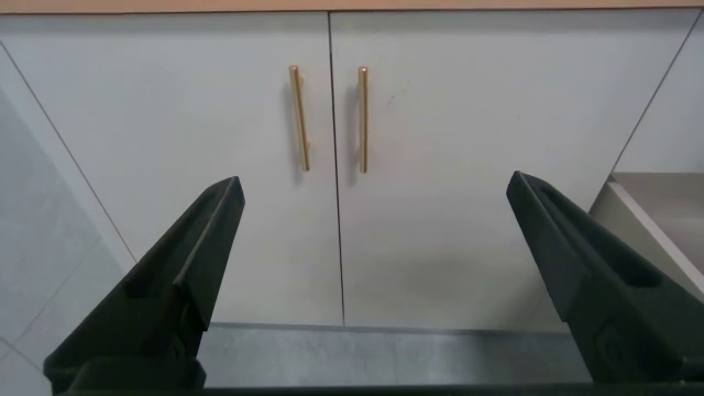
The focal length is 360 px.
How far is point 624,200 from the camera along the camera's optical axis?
0.515 meters

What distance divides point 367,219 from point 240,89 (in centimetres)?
26.2

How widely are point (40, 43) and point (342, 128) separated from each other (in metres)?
0.341

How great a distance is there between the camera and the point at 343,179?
0.504 metres

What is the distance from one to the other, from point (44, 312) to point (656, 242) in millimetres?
837

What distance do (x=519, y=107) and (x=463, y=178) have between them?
11.9cm

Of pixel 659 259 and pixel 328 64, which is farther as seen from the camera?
pixel 659 259

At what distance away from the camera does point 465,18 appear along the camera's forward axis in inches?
14.28

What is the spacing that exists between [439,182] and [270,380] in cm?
57.9

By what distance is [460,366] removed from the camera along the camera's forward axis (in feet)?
2.620

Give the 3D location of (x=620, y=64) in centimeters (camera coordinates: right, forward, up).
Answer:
(30.1, 39.7, 15.4)

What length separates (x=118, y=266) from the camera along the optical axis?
2.059 feet

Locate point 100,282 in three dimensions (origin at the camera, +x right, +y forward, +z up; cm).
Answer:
(-41.6, 58.7, -13.3)

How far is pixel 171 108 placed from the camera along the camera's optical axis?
43.1cm

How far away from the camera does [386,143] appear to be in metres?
0.465

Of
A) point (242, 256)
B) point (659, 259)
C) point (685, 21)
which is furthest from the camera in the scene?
point (242, 256)

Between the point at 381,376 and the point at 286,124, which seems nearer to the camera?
the point at 286,124

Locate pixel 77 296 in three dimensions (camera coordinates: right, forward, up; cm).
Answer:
(-42.2, 54.5, -14.6)

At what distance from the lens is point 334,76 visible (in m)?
0.404

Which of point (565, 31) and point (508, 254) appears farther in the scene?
point (508, 254)

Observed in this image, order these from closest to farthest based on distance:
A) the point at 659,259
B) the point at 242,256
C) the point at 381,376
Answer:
the point at 659,259, the point at 242,256, the point at 381,376

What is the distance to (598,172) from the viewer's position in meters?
0.499

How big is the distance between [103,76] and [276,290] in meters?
0.439
